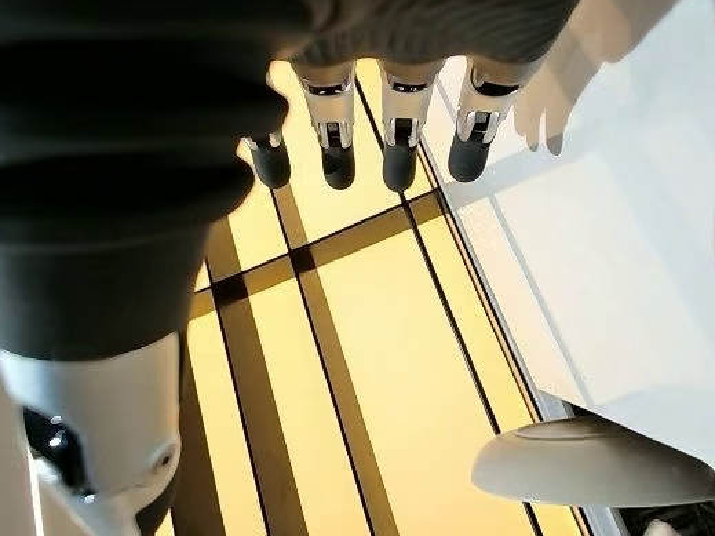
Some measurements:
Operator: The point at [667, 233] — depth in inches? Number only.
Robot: 4.6
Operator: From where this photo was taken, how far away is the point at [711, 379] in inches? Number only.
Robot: 4.9
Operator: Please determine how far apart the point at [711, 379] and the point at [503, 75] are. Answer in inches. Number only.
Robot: 4.0
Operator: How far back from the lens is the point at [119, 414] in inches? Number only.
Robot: 2.6
